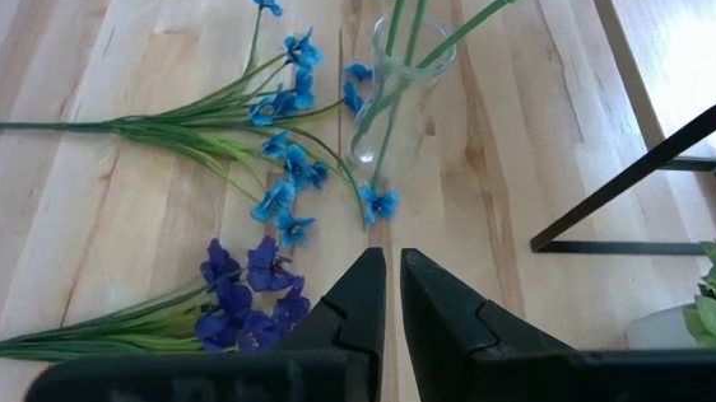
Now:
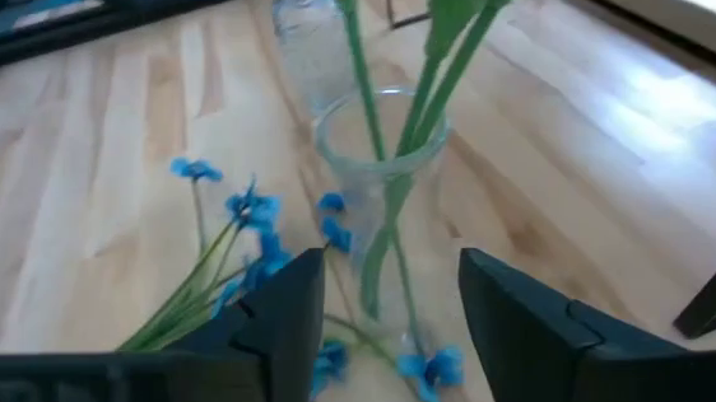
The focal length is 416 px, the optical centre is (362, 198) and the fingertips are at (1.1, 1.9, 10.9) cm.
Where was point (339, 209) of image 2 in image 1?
[360, 78]
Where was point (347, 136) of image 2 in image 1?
[393, 40]
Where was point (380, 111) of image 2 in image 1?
[420, 33]
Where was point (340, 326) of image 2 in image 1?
[329, 154]
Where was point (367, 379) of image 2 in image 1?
[335, 194]
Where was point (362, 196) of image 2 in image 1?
[382, 79]
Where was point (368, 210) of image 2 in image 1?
[382, 88]
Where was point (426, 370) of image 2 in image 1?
[374, 201]
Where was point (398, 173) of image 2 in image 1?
[410, 76]
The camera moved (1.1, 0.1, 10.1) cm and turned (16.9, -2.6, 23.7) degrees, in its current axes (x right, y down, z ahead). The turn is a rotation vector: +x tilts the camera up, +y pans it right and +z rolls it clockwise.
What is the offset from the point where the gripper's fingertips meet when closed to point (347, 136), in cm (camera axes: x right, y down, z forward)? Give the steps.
Same point in image 1: (393, 40)
Lens distortion: small
Without the rotation = (393, 40) rotated by (-16.9, 2.6, -23.7) degrees = (371, 163)
Shift in y = 163 - 136 = 27 px
Pixels from centre = 163 - 198 = -35 px
Depth = (focal length * move down - pixels from centre * move ahead) / shift = (416 * 0.1 - (-35) * 10.1) / 27 = (41.6 - (-353.5)) / 27 = 395.1 / 27 = 14.6 cm
Right of the camera = (x - centre x) * depth / focal length = (347 - 362) * 14.6 / 416 = -0.5 cm
Down from the camera = (y - centre y) * depth / focal length = (136 - 198) * 14.6 / 416 = -2.2 cm
Offset = (right, down, depth) - fingertips = (-0.5, -2.2, 14.6) - (1.1, 1.9, 10.9) = (-1.6, -4.1, 3.7) cm
Would the fingertips close on that exact spot? no
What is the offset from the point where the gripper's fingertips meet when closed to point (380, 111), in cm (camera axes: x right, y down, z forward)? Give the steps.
Same point in image 1: (420, 33)
Lens distortion: small
Without the rotation = (420, 33) rotated by (-16.9, 2.6, -23.7) degrees = (392, 148)
Shift in y = 148 - 111 = 37 px
Pixels from centre = 148 - 198 = -50 px
Depth = (focal length * move down - pixels from centre * move ahead) / shift = (416 * 0.1 - (-50) * 10.1) / 37 = (41.6 - (-505)) / 37 = 546.6 / 37 = 14.8 cm
Right of the camera = (x - centre x) * depth / focal length = (380 - 362) * 14.8 / 416 = 0.6 cm
Down from the camera = (y - centre y) * depth / focal length = (111 - 198) * 14.8 / 416 = -3.1 cm
Offset = (right, down, depth) - fingertips = (0.6, -3.1, 14.8) - (1.1, 1.9, 10.9) = (-0.5, -5.0, 3.9) cm
Would the fingertips close on that exact spot? no
